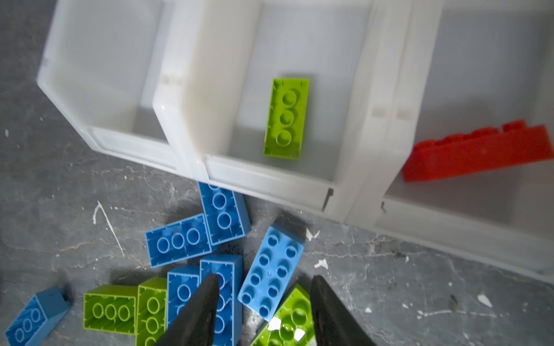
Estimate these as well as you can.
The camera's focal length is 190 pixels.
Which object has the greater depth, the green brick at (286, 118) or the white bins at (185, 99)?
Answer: I think the green brick.
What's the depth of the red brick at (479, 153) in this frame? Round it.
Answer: The camera is 11 cm from the red brick at (479, 153).
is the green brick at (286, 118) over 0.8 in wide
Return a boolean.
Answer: True
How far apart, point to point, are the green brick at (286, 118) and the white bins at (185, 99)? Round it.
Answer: I get 8 cm.
